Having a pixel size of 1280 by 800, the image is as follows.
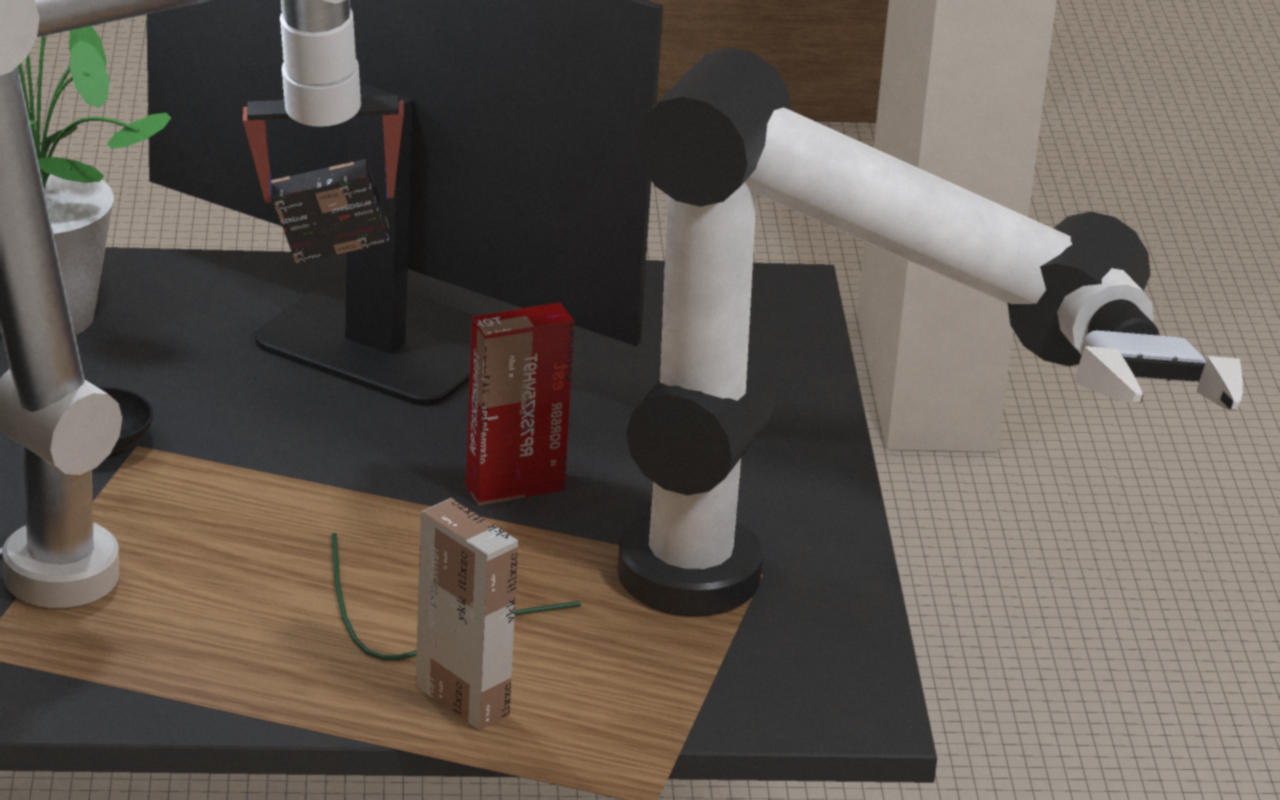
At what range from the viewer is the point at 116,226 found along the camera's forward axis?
5121mm

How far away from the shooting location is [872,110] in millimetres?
5535

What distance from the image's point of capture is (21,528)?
10.304 feet

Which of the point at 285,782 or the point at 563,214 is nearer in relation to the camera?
the point at 563,214

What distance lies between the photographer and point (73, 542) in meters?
3.088

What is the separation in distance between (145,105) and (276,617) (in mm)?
2477

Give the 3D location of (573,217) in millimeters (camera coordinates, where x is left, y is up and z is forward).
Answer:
(63, 172, 3332)

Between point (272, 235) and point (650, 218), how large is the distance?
0.560 metres

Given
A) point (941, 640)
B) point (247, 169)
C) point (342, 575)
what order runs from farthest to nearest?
point (941, 640) → point (247, 169) → point (342, 575)

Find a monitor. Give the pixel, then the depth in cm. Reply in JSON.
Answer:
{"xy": [472, 172], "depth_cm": 337.0}

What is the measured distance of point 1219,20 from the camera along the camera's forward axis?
5.957m

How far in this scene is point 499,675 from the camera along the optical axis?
2.969m

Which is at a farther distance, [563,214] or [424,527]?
[563,214]

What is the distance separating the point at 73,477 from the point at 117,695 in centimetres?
19.8

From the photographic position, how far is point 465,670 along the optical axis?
116.83 inches

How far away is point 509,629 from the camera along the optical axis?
295.2 centimetres

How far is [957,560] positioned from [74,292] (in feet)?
4.727

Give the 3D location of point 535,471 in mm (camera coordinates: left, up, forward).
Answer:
(97, -66, 3285)
